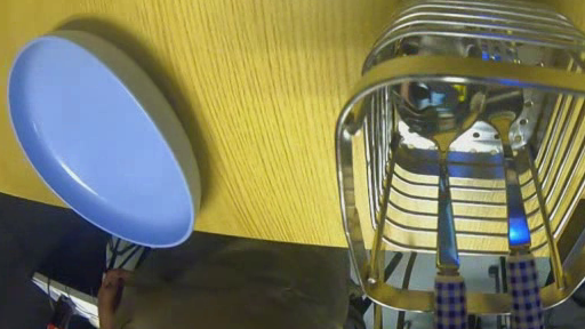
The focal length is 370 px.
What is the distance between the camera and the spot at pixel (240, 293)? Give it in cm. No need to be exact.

43cm

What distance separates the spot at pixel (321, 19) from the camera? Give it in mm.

181mm

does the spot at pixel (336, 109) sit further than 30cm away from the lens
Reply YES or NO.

NO

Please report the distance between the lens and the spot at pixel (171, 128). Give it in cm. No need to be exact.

23cm

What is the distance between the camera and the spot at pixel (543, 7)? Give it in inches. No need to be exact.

5in

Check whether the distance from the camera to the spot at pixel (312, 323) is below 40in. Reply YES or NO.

YES

